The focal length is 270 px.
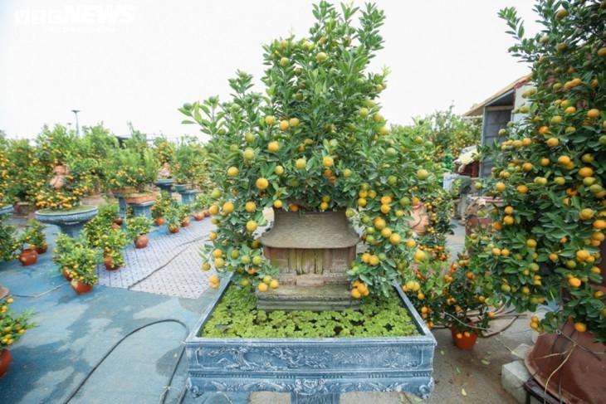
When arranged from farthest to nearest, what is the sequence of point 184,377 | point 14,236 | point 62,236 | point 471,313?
point 14,236, point 62,236, point 471,313, point 184,377

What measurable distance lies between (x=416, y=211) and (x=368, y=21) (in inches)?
202

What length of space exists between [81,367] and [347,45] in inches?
180

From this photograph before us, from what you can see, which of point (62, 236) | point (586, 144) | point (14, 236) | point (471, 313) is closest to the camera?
point (586, 144)

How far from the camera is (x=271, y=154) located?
1.71m

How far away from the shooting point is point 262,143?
169 centimetres

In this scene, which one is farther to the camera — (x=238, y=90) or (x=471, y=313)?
(x=471, y=313)

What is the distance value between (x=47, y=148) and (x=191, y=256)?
170 inches

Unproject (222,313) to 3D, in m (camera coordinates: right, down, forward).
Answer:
(-0.57, 0.79, 1.93)

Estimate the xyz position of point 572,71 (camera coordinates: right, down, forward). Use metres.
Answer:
(1.81, -0.88, 1.83)

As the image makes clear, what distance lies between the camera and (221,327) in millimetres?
1788

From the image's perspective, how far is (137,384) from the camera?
3096 millimetres

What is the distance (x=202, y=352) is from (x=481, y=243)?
2472 mm

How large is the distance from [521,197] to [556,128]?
0.47 meters

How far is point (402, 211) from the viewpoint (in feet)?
5.63

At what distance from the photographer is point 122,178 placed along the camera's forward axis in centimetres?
870

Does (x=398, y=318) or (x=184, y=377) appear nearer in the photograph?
(x=398, y=318)

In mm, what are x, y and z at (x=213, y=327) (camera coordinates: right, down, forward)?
(-580, 815, 1767)

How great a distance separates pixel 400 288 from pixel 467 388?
1.84m

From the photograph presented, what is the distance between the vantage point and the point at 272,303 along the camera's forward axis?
1956 millimetres

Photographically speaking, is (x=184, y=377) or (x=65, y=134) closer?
(x=184, y=377)

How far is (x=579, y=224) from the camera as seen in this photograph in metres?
1.71

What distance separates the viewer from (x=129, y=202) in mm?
9266
